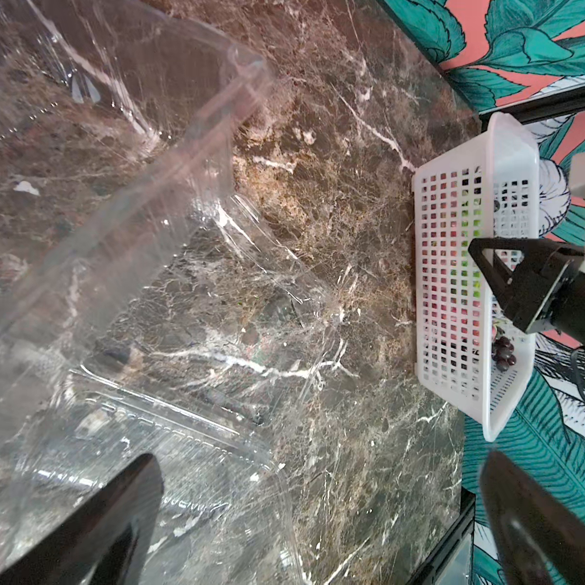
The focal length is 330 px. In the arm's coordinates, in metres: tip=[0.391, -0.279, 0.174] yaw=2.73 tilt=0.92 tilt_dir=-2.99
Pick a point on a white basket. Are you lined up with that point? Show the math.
White basket: at (486, 169)
Where the gripper would land if lowered vertically: (127, 368)
Gap right in the picture ≈ 0.302 m
Gap up in the picture ≈ 0.153 m
Picture right, in the arm's axes = (cos(yaw), sin(yaw)) = (cos(2.73), sin(2.73)) = (-0.916, 0.400)
Picture up, in the arm's axes = (-sin(yaw), cos(yaw)) = (-0.400, -0.916)
Move = gap right × picture right + gap up × picture up = 0.302 × (-0.916, 0.400) + 0.153 × (-0.400, -0.916) = (-0.338, -0.019) m
Goal = tip + move = (0.391, -0.279) + (-0.338, -0.019) = (0.053, -0.298) m
Distance to move = √((-0.338)² + (-0.019)²) = 0.339 m
Lined up (within 0.02 m)? 0.339 ≥ 0.02, so no
